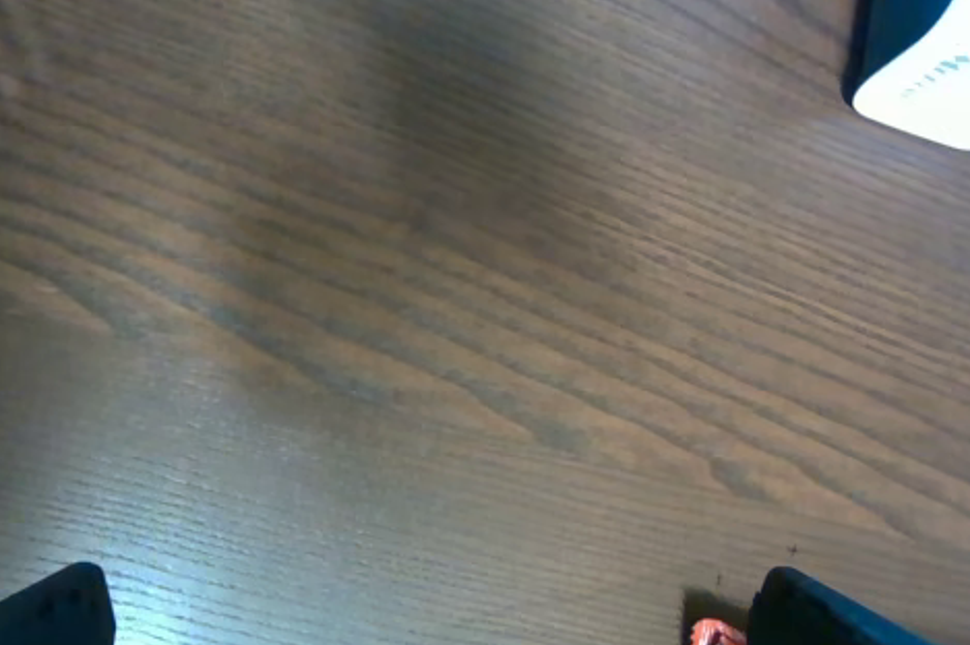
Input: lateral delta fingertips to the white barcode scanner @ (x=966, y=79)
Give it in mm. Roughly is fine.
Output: 226 to the right
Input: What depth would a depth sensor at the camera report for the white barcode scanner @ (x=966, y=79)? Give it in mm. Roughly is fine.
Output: 278
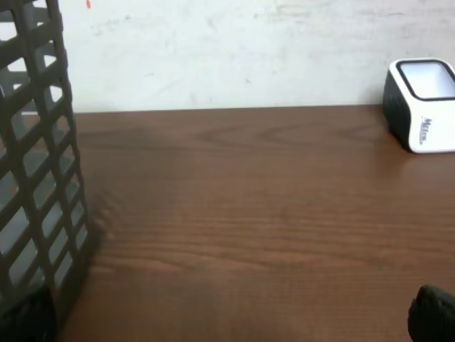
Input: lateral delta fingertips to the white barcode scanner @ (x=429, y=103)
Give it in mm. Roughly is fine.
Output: 243 to the right
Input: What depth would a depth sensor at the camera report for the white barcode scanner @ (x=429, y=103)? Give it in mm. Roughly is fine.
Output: 452
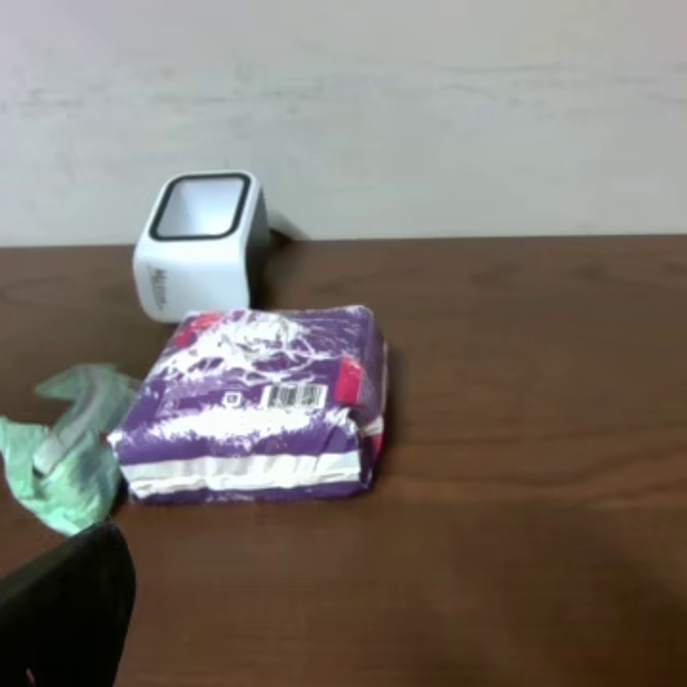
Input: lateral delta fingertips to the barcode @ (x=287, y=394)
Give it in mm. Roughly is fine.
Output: 72 to the left
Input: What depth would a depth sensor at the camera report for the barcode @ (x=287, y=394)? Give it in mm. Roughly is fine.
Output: 312
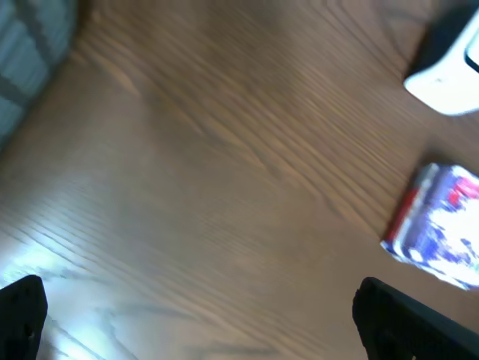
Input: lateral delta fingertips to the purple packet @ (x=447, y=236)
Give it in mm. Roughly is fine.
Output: 284 to the right
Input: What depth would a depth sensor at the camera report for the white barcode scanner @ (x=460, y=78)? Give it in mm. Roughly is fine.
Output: 361
